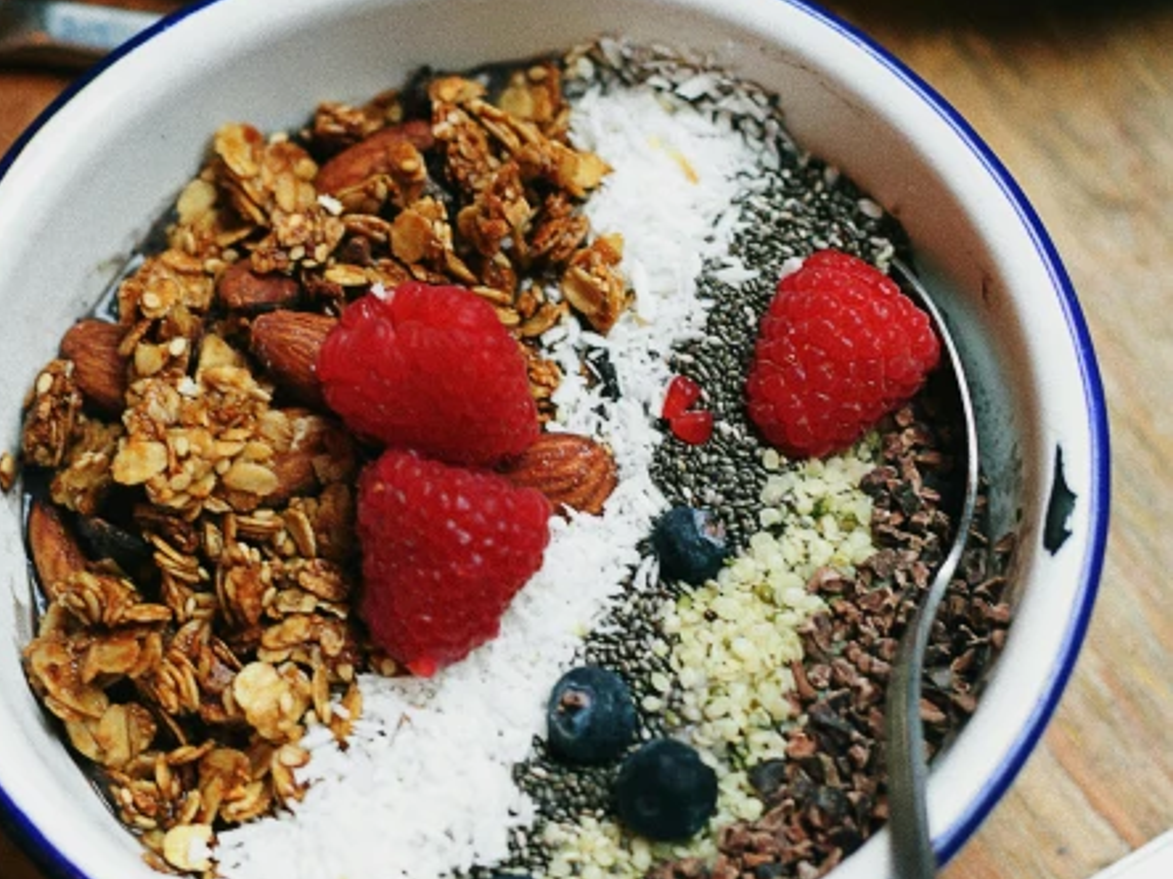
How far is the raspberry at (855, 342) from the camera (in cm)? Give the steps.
Edge pixels: (751, 424), (907, 296)
Real size ≈ 2.7 cm
Apparent size = sqrt((907 - 751)^2 + (424 - 296)^2) = 202 px
Focal length ≈ 2780 px
Distance from the camera = focal length * real size / apparent size = 2780 * 2.7 / 202 = 37.2 cm
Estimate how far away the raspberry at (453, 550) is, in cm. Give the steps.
Edge pixels: (424, 457), (424, 677)
Real size ≈ 2.8 cm
Apparent size = 677 - 457 = 220 px
Distance from the camera = focal length * real size / apparent size = 2780 * 2.8 / 220 = 35.4 cm
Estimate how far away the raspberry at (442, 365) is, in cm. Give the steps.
Edge pixels: (317, 380), (530, 380)
Real size ≈ 2.7 cm
Apparent size = 530 - 317 = 213 px
Distance from the camera = focal length * real size / apparent size = 2780 * 2.7 / 213 = 35.2 cm
